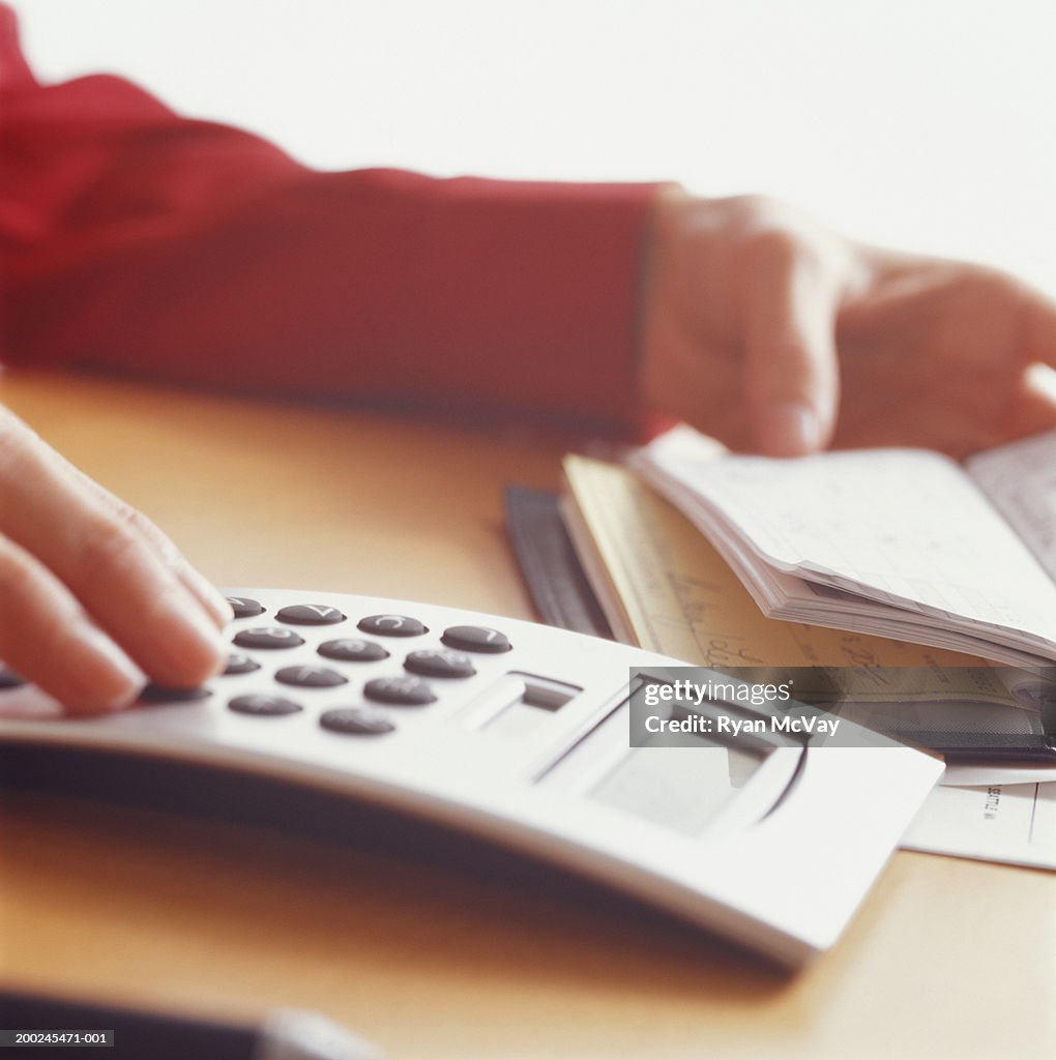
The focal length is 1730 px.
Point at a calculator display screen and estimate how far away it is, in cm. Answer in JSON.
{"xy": [677, 782], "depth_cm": 32.1}
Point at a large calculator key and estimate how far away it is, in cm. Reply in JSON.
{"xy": [356, 720], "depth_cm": 31.1}
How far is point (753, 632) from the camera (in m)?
0.409
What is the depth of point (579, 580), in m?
0.458
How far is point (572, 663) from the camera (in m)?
0.357
